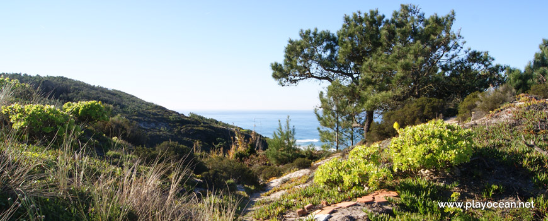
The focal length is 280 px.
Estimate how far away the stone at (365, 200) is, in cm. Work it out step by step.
Edges: (356, 200), (373, 198)
True size ≈ 23.2 cm
Size in the image = √((373 − 356)² + (200 − 198)²) = 17 px
Depth = focal length × true size / size in the image = 280 × 23.2 / 17 = 382.1 cm
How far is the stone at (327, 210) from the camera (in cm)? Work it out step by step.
Edges: (316, 213), (338, 208)
True size ≈ 27.3 cm
Size in the image = √((338 − 316)² + (213 − 208)²) = 23 px
Depth = focal length × true size / size in the image = 280 × 27.3 / 23 = 332.3 cm
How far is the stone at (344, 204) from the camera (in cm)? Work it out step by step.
Edges: (335, 206), (356, 203)
True size ≈ 27.3 cm
Size in the image = √((356 − 335)² + (206 − 203)²) = 21 px
Depth = focal length × true size / size in the image = 280 × 27.3 / 21 = 364.0 cm
